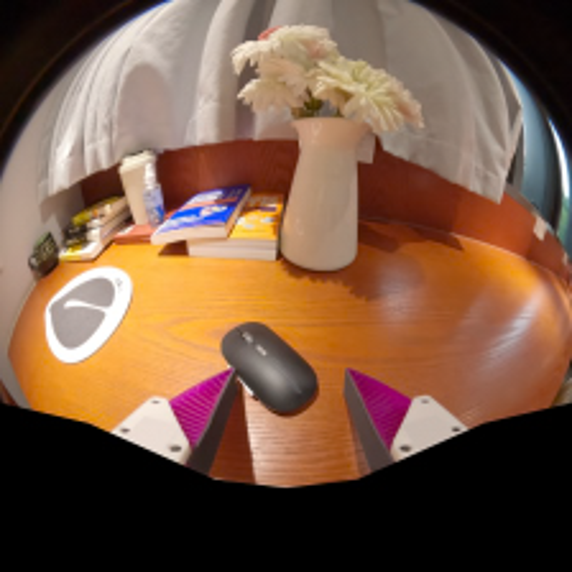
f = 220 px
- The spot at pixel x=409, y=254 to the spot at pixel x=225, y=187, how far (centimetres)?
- The spot at pixel x=409, y=254 and the spot at pixel x=225, y=187 are 43.0 centimetres apart.
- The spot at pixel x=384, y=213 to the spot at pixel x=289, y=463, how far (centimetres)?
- The spot at pixel x=384, y=213 and the spot at pixel x=289, y=463 are 53.8 centimetres apart.
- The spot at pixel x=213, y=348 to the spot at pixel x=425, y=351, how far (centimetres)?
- The spot at pixel x=213, y=348 and the spot at pixel x=425, y=351 are 25.0 centimetres apart.
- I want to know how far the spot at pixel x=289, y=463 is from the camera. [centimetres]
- The distance between the lens and the spot at pixel x=289, y=463 is 14.1 centimetres.
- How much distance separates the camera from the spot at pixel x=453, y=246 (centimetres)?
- Looking through the camera, the spot at pixel x=453, y=246 is about 44.3 centimetres away.
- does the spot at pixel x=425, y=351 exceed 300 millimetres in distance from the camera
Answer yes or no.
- No
